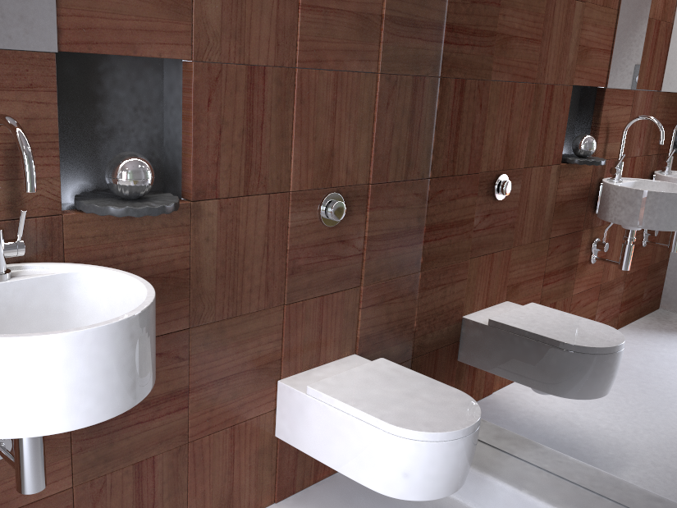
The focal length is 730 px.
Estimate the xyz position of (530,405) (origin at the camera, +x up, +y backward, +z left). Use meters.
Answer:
(-0.47, -2.23, -0.59)

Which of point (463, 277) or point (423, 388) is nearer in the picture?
point (423, 388)

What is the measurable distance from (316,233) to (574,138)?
2.50 feet

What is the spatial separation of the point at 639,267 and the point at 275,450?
115 centimetres

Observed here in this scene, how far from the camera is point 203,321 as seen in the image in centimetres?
183

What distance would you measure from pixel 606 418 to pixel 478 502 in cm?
47

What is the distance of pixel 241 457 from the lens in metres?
2.03

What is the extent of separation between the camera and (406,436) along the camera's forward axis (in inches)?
70.2

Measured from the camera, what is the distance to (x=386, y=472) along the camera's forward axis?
6.00 feet

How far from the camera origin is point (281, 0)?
179cm

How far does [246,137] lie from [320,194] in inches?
12.2

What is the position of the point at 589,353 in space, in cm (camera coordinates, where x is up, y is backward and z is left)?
(-28, -207, -72)

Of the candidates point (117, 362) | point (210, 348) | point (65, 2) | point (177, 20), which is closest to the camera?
point (117, 362)

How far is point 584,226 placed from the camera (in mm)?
2033

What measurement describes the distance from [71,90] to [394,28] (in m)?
0.94

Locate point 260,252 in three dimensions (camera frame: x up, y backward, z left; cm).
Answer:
(0, -192, 20)

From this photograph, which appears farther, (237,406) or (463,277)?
(463,277)

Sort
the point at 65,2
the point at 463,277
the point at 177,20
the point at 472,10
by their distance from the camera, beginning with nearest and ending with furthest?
the point at 65,2
the point at 177,20
the point at 472,10
the point at 463,277

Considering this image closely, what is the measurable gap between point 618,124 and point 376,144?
66cm

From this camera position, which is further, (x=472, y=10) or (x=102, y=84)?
(x=472, y=10)

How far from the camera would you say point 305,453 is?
2026mm

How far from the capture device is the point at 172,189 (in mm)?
1769

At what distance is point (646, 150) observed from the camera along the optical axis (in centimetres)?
189
